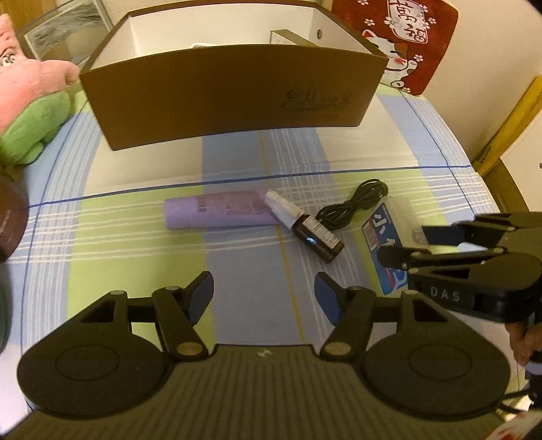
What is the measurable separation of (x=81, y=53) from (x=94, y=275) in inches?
18.28

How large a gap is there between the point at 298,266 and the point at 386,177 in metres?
0.170

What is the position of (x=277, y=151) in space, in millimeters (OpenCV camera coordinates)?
(15, -75, 291)

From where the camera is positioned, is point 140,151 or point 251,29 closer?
point 140,151

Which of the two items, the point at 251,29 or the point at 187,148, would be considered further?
the point at 251,29

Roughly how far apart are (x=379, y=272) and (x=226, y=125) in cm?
23.4

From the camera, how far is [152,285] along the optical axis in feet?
0.666

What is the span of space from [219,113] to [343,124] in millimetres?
171

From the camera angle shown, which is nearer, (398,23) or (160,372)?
(160,372)

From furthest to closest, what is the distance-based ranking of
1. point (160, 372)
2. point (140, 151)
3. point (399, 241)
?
point (140, 151)
point (399, 241)
point (160, 372)

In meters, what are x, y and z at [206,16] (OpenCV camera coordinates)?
(-0.101, -0.346, 0.329)

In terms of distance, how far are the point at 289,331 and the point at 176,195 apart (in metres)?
0.172

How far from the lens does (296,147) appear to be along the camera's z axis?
0.976ft

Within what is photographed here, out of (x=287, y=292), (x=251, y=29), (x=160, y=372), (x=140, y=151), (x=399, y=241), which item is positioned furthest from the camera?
(x=251, y=29)

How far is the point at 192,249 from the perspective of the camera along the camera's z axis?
22.4 cm

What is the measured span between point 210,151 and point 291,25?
321 mm

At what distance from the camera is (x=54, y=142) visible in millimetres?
271

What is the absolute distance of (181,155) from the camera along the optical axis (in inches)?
10.85

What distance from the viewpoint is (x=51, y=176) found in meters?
0.244

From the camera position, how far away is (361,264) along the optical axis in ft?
0.759

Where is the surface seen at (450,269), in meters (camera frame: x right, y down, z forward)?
(0.110, 0.032, 0.117)

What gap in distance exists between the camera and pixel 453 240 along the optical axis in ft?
0.583

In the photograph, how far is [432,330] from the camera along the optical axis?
0.059m
